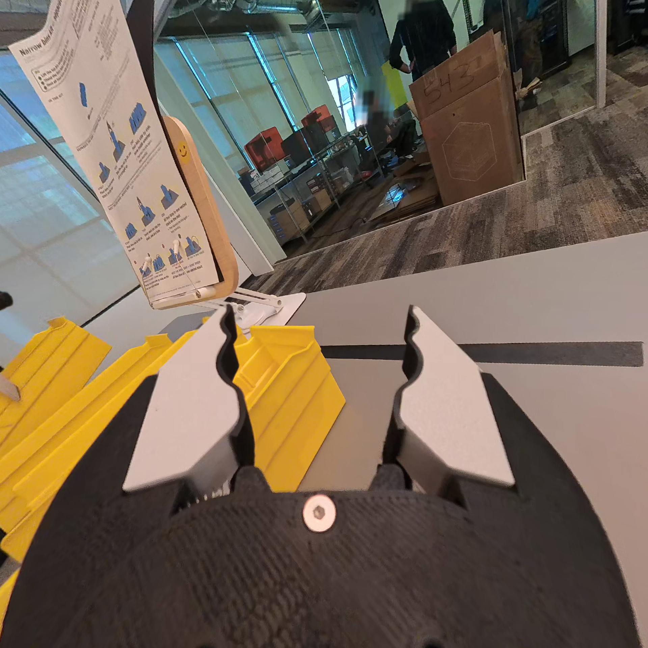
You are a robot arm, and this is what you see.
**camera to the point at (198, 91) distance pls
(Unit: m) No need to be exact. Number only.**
3.60

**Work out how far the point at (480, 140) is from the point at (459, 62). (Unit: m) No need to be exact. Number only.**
0.50

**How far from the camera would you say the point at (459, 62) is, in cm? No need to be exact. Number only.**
178

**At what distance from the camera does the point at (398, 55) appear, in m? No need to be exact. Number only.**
3.09

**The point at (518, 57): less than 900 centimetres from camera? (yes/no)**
Yes.

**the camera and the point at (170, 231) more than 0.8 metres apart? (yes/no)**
No.

